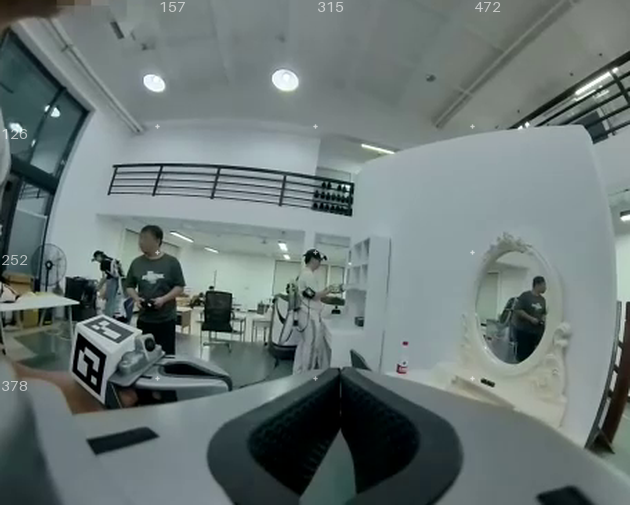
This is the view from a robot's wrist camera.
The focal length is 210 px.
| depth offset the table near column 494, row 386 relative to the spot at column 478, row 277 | -0.3 metres. |
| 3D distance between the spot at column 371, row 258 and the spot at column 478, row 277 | 1.4 metres. |
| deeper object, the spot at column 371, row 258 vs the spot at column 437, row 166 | The spot at column 371, row 258. |
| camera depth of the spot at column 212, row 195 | 4.4 metres. |
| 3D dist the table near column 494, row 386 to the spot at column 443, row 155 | 1.7 metres. |
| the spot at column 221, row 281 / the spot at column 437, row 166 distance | 5.8 metres. |
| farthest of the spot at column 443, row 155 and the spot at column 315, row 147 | The spot at column 315, row 147. |
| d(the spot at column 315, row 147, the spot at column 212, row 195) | 2.7 metres. |
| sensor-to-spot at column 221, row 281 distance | 5.8 metres. |
